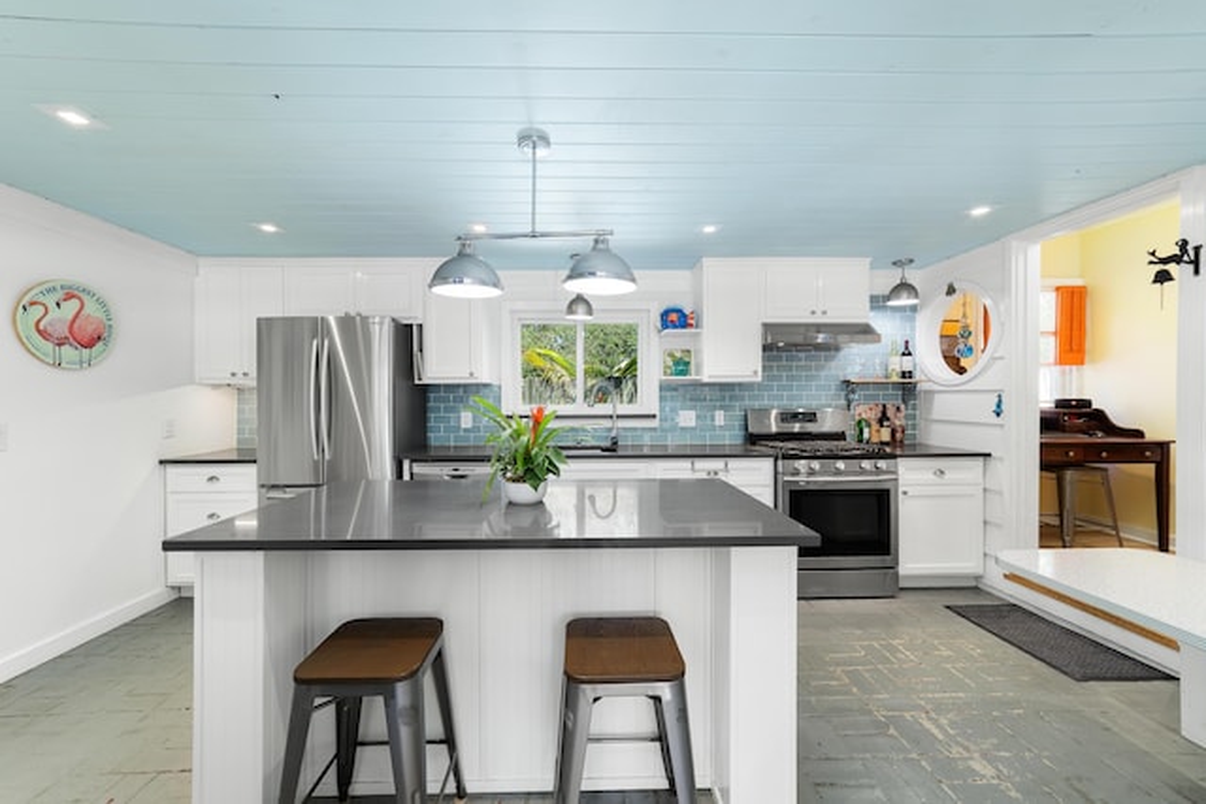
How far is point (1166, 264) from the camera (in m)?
2.654
